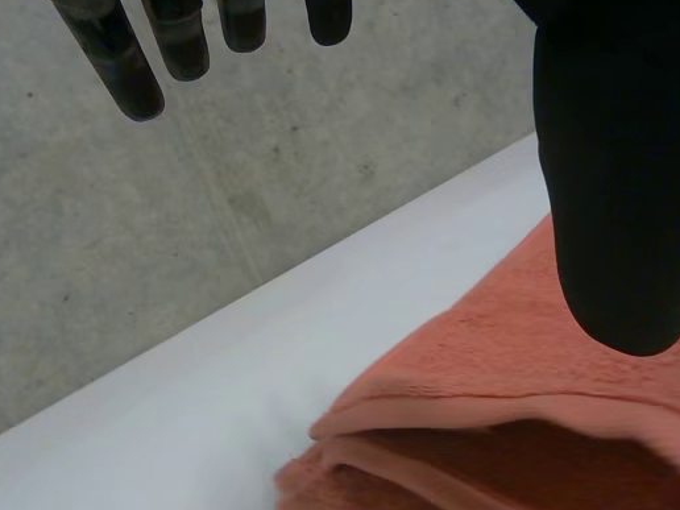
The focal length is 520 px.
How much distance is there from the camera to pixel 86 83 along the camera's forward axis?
586 mm

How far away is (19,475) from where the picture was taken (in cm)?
45.2

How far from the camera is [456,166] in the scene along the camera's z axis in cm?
82.1

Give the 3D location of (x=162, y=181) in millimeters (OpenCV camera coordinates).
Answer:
(-216, -90, 630)

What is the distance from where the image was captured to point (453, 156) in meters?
0.817

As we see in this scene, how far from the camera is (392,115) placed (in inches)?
30.04

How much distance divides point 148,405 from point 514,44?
30.82 inches

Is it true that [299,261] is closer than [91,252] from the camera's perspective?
No

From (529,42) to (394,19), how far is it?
273 millimetres

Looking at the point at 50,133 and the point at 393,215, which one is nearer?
the point at 50,133

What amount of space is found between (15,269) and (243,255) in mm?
255

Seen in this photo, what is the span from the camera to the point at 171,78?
62.4 cm

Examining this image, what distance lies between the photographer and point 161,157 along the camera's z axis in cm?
62.8

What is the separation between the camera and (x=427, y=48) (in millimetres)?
784

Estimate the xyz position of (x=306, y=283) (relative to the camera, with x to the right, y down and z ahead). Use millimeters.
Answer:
(-39, 34, 612)

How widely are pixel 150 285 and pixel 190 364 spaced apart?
15.1cm

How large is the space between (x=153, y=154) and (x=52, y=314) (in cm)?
21.6

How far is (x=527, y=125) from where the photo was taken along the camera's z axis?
88.3cm

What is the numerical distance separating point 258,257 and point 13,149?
0.303 meters

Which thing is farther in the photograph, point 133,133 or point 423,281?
point 133,133

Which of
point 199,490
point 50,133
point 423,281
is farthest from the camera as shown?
point 50,133

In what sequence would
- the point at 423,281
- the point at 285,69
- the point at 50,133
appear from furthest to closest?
1. the point at 285,69
2. the point at 50,133
3. the point at 423,281

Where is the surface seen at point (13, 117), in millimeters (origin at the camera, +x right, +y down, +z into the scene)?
(-354, -149, 559)
